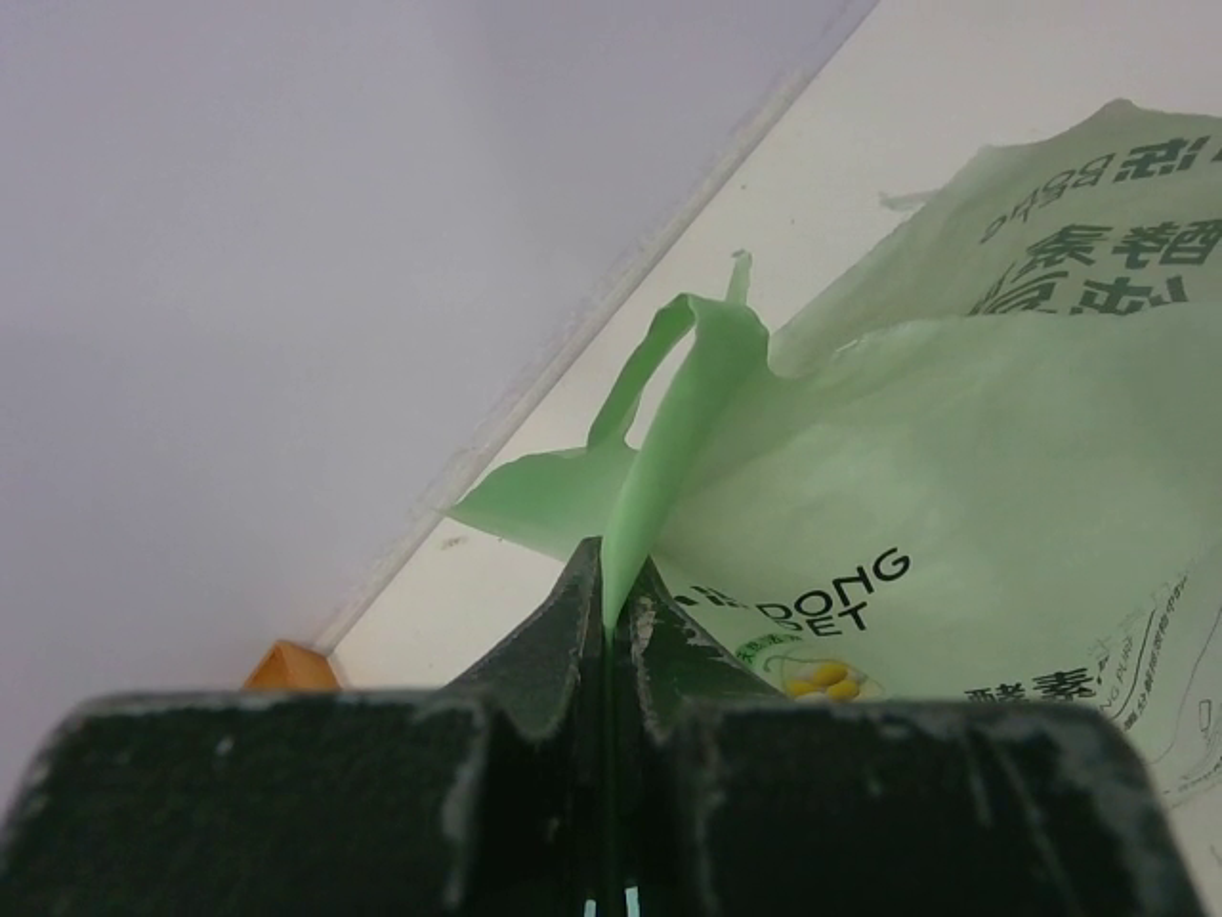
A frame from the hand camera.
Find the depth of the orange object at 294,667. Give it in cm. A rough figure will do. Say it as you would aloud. sixty centimetres
